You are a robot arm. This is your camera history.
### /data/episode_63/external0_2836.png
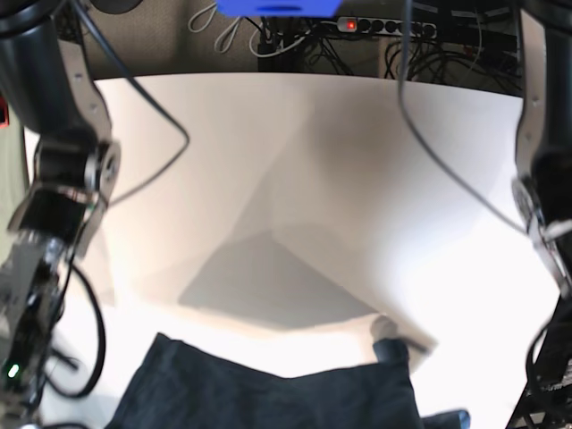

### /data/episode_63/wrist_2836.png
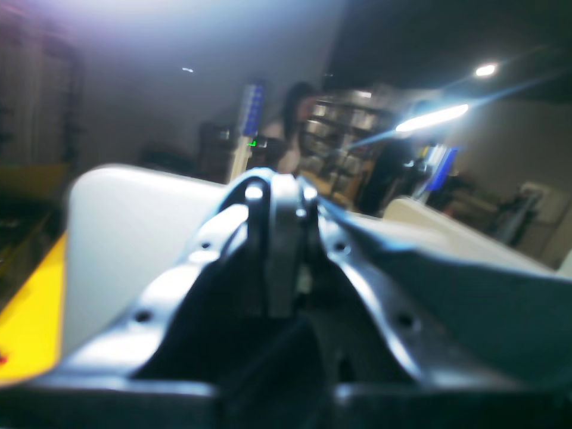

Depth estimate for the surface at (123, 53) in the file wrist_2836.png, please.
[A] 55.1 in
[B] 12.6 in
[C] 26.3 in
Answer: A
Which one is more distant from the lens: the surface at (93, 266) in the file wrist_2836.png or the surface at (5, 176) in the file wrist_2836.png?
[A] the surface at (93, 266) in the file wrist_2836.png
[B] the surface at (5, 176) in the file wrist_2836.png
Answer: B
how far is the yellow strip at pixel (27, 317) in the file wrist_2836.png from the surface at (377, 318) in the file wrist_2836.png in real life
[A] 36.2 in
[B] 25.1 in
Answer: A
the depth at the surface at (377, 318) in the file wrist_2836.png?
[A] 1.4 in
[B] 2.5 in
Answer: B
